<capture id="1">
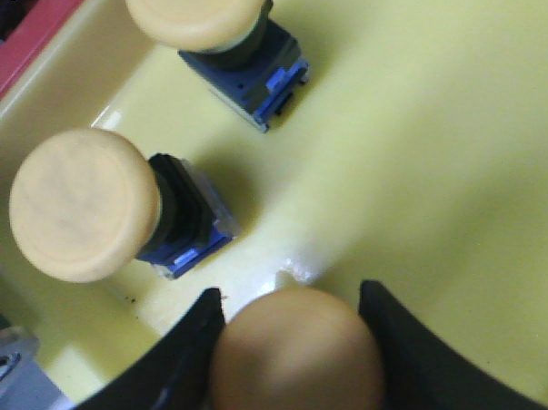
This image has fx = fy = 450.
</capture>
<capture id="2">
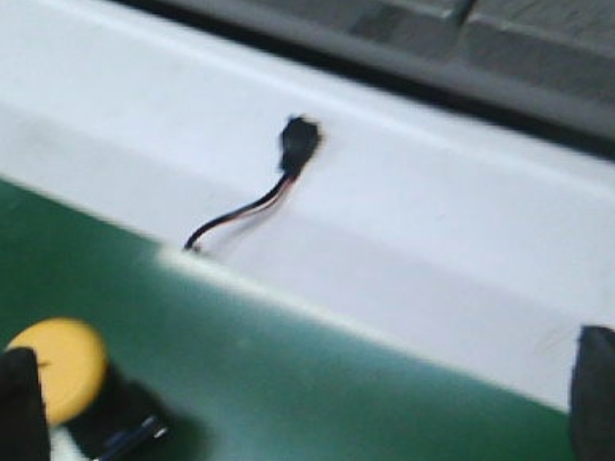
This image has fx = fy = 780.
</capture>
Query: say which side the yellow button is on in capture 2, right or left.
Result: left
